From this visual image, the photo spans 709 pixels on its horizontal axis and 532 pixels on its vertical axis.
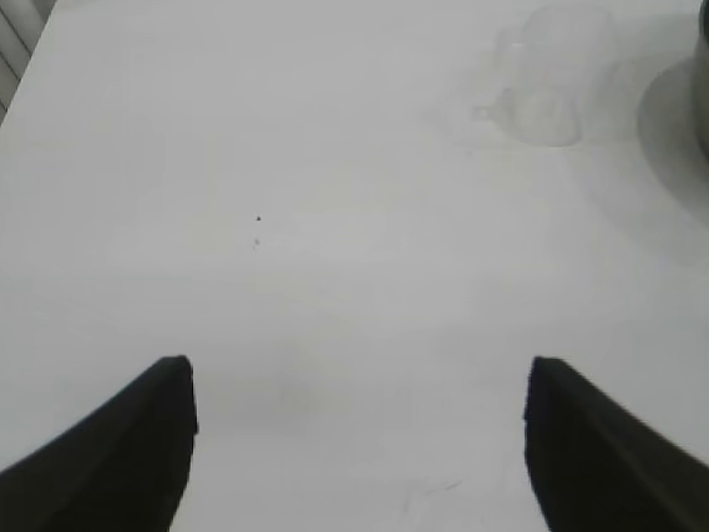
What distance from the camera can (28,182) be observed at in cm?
45.4

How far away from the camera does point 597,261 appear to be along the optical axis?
405 mm

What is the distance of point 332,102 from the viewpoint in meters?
0.49

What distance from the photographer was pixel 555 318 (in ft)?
1.25

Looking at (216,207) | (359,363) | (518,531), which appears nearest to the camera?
(518,531)

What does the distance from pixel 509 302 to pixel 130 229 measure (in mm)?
249

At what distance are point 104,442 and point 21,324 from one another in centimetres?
34.3

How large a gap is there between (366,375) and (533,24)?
350 millimetres

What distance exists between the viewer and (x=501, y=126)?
18.71 inches

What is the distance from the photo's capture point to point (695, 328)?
376mm

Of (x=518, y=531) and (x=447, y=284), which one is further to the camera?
(x=447, y=284)

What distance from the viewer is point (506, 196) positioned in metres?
0.44

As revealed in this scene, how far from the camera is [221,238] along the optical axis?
422 mm

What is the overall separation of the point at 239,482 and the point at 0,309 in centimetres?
18.8

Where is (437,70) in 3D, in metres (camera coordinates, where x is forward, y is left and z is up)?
(0.511, -0.067, 0.156)

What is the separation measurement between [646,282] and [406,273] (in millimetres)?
146

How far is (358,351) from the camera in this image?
0.37m

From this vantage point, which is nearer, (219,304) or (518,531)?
(518,531)

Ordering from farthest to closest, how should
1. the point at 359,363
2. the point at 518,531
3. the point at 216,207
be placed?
the point at 216,207 > the point at 359,363 > the point at 518,531

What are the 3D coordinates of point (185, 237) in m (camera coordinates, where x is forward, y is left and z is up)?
(0.422, 0.111, 0.019)

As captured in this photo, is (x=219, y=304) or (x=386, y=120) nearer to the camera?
(x=219, y=304)

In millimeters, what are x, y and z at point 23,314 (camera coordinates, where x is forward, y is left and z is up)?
(393, 200, -29)

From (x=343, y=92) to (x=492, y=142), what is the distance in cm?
12.3
